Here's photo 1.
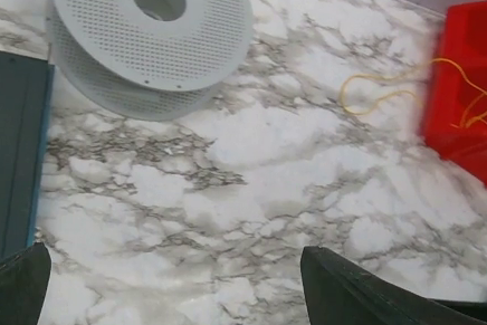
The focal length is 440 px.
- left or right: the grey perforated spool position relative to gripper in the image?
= left
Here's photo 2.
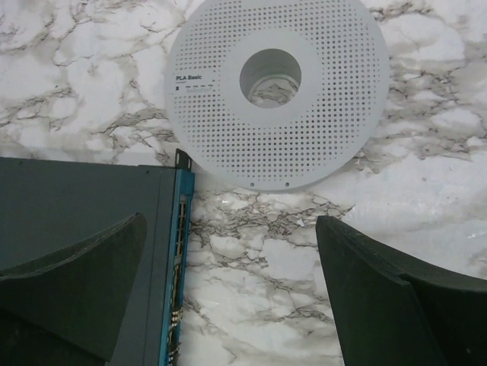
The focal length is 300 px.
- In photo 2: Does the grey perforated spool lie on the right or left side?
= right
